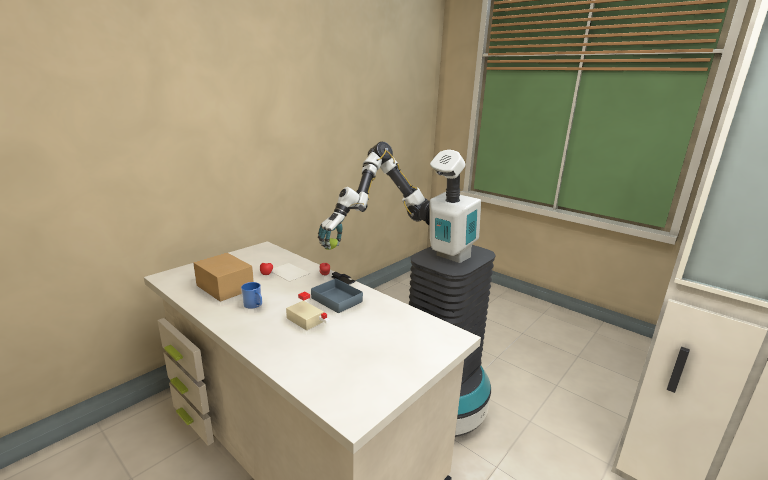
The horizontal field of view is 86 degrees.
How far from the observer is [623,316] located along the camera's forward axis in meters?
3.215

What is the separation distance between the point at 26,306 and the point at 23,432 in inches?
25.09

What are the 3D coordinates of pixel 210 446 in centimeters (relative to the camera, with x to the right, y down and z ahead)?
(-86.3, 102.8, 205.7)

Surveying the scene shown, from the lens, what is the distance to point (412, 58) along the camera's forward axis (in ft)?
11.373

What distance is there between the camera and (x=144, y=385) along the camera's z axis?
2332 millimetres

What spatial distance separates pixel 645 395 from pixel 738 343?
43.0 cm

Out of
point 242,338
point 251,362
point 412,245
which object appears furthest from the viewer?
point 412,245

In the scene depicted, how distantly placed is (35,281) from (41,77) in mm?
911

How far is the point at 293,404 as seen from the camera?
1297 millimetres

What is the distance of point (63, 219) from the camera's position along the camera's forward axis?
6.348 ft

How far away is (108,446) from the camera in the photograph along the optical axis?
2.038 meters

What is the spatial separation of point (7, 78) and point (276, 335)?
1.510 meters

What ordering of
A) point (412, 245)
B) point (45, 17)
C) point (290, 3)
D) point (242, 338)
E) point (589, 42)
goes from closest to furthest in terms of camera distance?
point (242, 338) < point (45, 17) < point (290, 3) < point (589, 42) < point (412, 245)

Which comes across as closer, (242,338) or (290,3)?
(242,338)

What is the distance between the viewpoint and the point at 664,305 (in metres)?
1.666

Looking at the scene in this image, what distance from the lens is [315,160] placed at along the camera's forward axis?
2971mm

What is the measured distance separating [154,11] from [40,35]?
494 millimetres

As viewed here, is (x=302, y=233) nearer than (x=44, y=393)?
No

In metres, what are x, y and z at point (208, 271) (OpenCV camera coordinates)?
(-0.771, 0.138, 1.815)

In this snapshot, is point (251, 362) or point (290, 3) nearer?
point (251, 362)

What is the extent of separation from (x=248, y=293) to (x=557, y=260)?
269.4cm

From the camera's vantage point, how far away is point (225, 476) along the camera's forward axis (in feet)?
6.250

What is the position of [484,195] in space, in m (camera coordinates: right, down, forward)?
(0.905, -0.401, 3.723)
